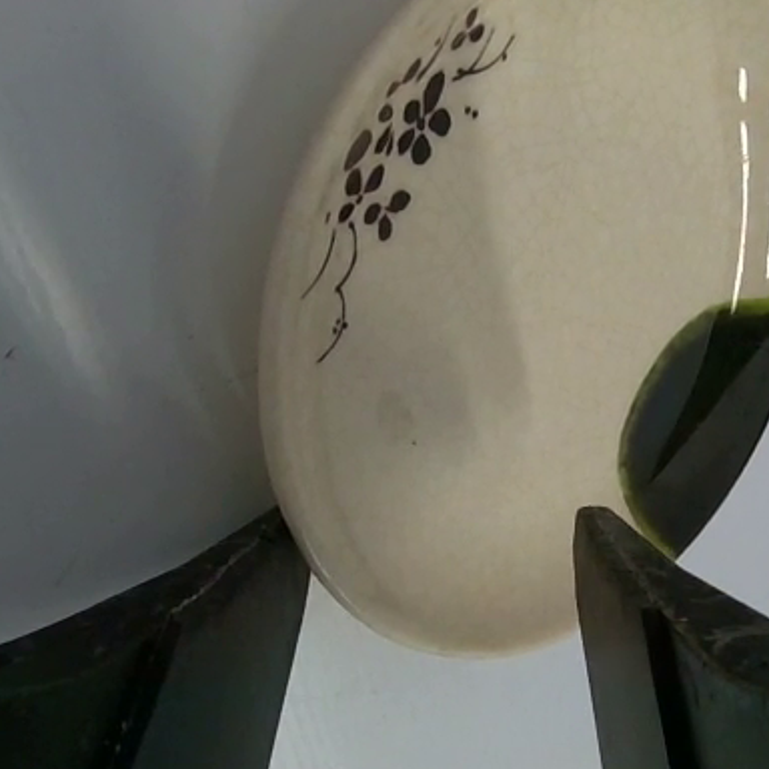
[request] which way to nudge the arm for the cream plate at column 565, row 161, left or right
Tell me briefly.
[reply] Right.
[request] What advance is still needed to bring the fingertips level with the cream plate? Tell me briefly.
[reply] About 2.2 inches along the axis.
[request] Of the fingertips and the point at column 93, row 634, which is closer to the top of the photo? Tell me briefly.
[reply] The fingertips are nearer the top of the photo than the point at column 93, row 634.
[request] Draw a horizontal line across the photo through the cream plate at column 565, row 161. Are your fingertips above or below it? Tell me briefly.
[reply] The fingertips appear below the cream plate at column 565, row 161 in the photo.
